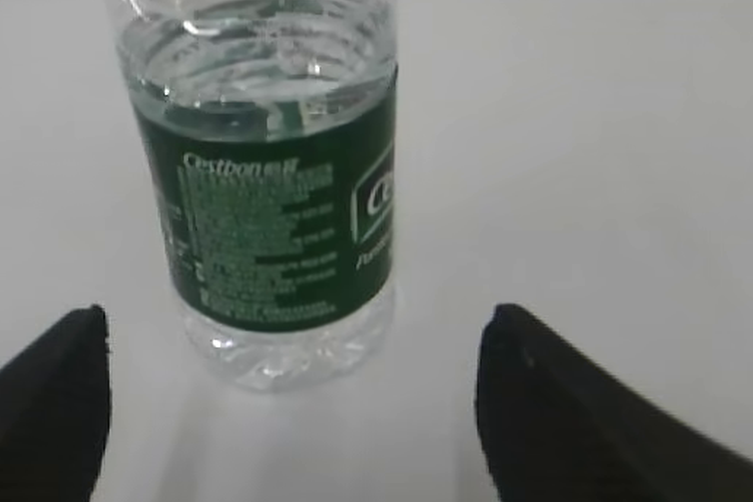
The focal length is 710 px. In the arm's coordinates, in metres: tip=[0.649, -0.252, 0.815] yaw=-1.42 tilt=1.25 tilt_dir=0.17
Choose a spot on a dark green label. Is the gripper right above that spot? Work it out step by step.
Dark green label: at (277, 228)
Spot straight below the gripper: (297, 496)
Error right in the image ~ -0.002 m
Error up in the image ~ 0.033 m
Image right, in the arm's axes = (cos(yaw), sin(yaw)) = (cos(-1.42), sin(-1.42)) = (0.150, -0.989)
Image up, in the arm's axes = (-sin(yaw), cos(yaw)) = (0.989, 0.150)
Move = error right * image right + error up * image up = -0.002 * (0.150, -0.989) + 0.033 * (0.989, 0.150) = (0.032, 0.007) m
Goal = tip + move = (0.649, -0.252) + (0.032, 0.007) = (0.681, -0.245) m
Distance to move = sqrt(0.032**2 + 0.007**2) = 0.033 m
Lined up (within 0.02 m)? 0.033 >= 0.02, so no
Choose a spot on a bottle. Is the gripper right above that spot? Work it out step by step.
Bottle: at (294, 159)
Spot straight below the gripper: (297, 496)
Error right in the image ~ 0.002 m
Error up in the image ~ 0.035 m
Image right, in the arm's axes = (cos(yaw), sin(yaw)) = (cos(-1.42), sin(-1.42)) = (0.150, -0.989)
Image up, in the arm's axes = (-sin(yaw), cos(yaw)) = (0.989, 0.150)
Move = error right * image right + error up * image up = 0.002 * (0.150, -0.989) + 0.035 * (0.989, 0.150) = (0.035, 0.003) m
Goal = tip + move = (0.649, -0.252) + (0.035, 0.003) = (0.684, -0.249) m
Distance to move = sqrt(0.035**2 + 0.003**2) = 0.035 m
Lined up (within 0.02 m)? 0.035 >= 0.02, so no
